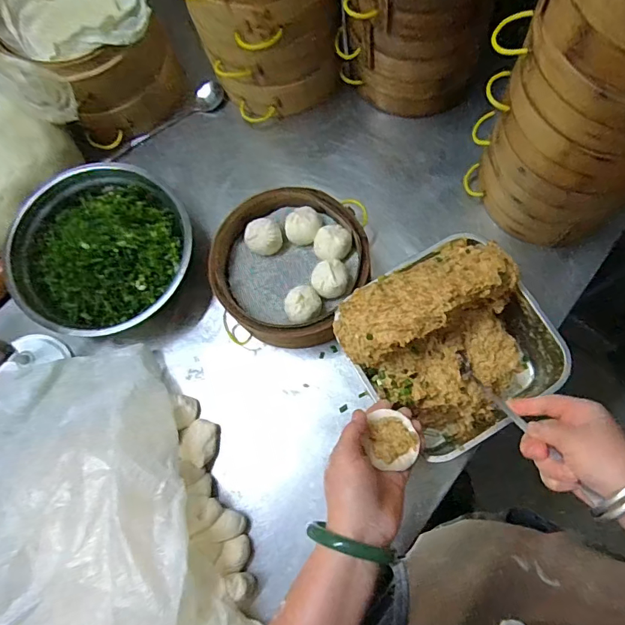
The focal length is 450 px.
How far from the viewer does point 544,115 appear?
15.71 inches

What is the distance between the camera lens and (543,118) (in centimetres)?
40.2

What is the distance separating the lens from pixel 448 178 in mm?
592

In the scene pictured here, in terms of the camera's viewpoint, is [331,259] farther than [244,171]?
No

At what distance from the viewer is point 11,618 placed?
1.478 feet

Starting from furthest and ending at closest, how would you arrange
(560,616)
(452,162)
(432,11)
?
(452,162) > (432,11) > (560,616)

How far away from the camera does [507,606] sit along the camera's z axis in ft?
0.73

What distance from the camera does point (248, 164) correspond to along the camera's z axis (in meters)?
0.65

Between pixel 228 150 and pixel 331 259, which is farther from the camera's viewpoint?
pixel 228 150

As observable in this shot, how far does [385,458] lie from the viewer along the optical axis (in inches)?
15.39

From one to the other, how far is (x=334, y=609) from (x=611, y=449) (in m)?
0.24

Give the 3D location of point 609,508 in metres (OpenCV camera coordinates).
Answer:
(0.226, 0.149, 0.300)

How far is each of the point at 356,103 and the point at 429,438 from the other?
17.90 inches

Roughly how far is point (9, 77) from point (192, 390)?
381 millimetres

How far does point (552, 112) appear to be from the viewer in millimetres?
389

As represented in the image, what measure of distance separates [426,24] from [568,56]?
0.20 metres

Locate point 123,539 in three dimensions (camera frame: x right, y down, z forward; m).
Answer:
(-0.172, 0.214, 0.430)

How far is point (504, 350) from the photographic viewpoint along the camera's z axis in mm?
465

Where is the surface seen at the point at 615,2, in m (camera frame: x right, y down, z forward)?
(0.199, -0.199, 0.294)

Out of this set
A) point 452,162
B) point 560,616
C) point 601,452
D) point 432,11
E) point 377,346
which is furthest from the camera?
point 452,162

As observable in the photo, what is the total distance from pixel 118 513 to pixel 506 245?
1.724ft

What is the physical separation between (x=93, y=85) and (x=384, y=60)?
1.104 ft

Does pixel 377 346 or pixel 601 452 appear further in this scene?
pixel 377 346
